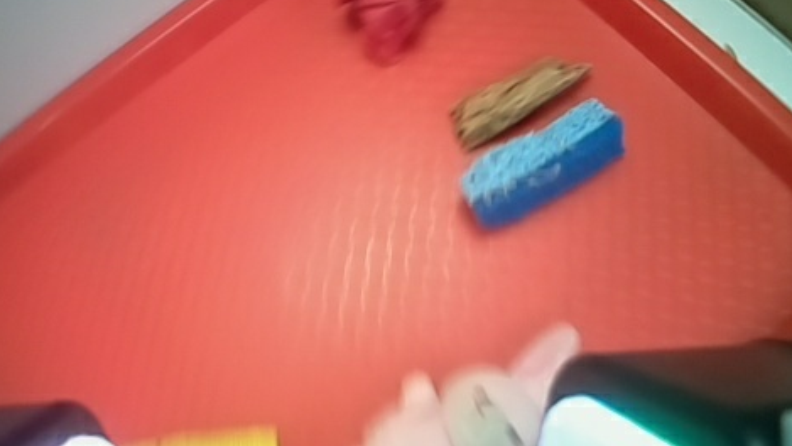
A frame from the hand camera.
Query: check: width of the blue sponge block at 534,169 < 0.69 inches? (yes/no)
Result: no
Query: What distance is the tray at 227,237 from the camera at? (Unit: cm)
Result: 25.2 centimetres
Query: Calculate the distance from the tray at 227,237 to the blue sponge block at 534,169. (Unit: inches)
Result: 5.3 inches
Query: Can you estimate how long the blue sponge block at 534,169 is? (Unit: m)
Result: 0.072 metres
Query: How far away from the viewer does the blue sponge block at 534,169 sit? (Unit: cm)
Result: 22.4 centimetres
